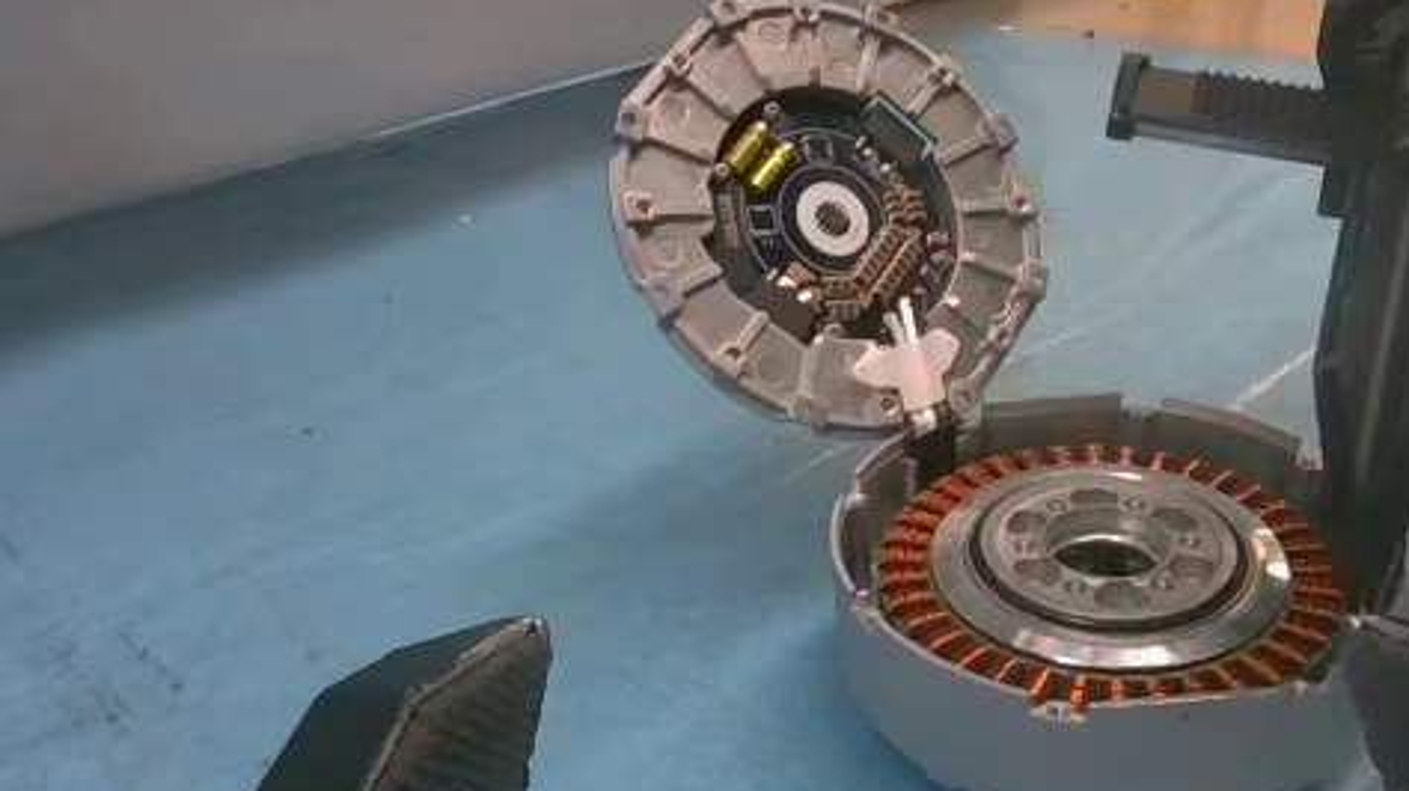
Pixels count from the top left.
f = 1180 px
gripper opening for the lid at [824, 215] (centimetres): 8.6
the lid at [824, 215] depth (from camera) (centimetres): 22.8
